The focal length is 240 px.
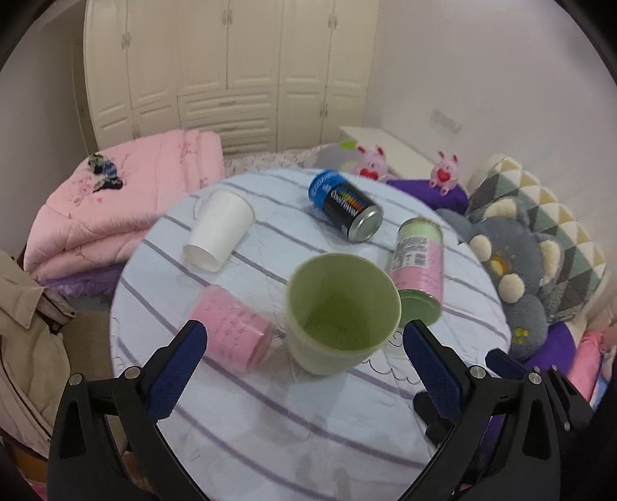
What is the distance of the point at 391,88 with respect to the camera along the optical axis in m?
1.397

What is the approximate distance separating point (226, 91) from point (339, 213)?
1730 mm

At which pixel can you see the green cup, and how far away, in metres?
(341,314), 0.219 metres

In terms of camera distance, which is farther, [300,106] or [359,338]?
[300,106]

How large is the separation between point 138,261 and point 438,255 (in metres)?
0.391

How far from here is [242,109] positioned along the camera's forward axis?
157.4 centimetres

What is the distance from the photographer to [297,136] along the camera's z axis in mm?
1882

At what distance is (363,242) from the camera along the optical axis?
0.338 m

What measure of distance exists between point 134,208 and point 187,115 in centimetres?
127.5

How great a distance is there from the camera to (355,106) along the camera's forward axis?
1788 mm

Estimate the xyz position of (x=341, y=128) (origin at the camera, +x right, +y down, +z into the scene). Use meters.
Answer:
(0.281, -0.903, 1.544)

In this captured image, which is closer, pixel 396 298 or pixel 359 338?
pixel 396 298

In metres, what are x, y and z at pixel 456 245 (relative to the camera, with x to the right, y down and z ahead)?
(0.264, -0.013, 0.350)

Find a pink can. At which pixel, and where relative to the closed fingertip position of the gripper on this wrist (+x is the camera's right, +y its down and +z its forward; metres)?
[418,265], offset (0.119, -0.022, 0.096)

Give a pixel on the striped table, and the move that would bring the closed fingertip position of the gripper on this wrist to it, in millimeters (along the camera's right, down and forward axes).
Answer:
(269, 416), offset (-29, 107, 41)

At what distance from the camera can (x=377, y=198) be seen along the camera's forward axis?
1.381 ft

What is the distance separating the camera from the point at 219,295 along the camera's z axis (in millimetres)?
198

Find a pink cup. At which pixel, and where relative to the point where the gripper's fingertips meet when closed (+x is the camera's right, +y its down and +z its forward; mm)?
[231,335], offset (-57, 30, 44)

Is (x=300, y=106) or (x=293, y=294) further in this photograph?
(x=300, y=106)

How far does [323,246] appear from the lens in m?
0.326

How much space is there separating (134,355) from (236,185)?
334 millimetres
